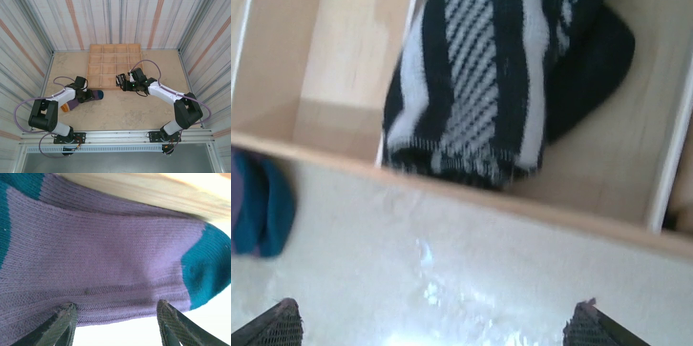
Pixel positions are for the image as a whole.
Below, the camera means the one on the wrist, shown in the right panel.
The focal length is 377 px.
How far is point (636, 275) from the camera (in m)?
0.161
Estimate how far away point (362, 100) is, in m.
0.230
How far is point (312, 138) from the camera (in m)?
0.248
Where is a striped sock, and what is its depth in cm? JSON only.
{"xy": [482, 64], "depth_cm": 13.5}
